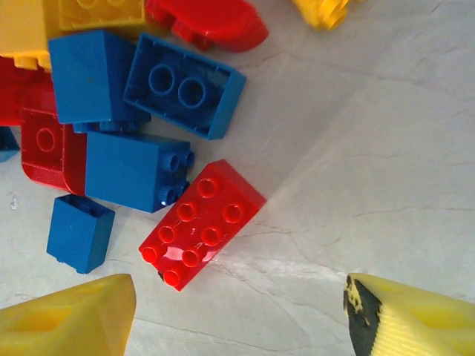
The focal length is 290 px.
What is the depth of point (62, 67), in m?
0.13
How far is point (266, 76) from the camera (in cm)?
13.7
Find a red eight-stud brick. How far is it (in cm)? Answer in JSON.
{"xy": [202, 222], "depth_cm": 13.7}
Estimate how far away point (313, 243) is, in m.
0.14
